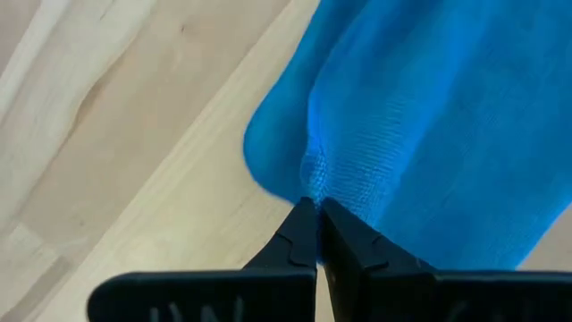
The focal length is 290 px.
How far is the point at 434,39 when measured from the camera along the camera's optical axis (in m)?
0.123

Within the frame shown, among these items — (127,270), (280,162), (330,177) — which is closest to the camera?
(330,177)

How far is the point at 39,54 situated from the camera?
0.146m

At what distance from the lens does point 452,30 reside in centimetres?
12.3

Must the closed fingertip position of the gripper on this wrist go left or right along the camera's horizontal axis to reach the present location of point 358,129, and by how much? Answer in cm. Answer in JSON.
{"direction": "right", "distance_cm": 2.0}

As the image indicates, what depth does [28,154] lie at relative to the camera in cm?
15.9

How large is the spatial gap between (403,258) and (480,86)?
4.12 inches

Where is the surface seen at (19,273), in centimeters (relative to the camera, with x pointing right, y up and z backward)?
(-16.5, -6.7, -17.6)

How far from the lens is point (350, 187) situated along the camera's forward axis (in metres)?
0.123

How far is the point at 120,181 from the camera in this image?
157 mm

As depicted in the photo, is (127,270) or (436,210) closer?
(436,210)

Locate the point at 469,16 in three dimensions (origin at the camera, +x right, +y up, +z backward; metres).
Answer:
(0.077, 0.063, -0.122)

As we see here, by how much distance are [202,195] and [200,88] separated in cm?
5.5

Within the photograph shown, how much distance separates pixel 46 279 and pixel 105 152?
0.093 meters

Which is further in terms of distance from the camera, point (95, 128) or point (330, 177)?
point (95, 128)

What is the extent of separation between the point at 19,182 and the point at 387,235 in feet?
0.670

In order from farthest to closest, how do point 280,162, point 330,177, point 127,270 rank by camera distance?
1. point 127,270
2. point 280,162
3. point 330,177

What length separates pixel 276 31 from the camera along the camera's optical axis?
13.4 cm

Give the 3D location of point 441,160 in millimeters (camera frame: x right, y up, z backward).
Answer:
(72, 2, -135)

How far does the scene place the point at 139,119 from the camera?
0.148 meters

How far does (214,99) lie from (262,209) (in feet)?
0.200

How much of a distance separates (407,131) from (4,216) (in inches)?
8.94

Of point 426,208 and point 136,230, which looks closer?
point 426,208

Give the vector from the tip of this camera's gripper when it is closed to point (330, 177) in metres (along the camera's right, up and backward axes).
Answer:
(0.008, 0.013, -0.014)

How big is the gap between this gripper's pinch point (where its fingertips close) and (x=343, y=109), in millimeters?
48

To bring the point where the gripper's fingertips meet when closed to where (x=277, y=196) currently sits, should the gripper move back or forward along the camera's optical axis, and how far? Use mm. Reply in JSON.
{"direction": "forward", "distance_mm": 40}

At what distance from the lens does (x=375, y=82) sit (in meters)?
0.126
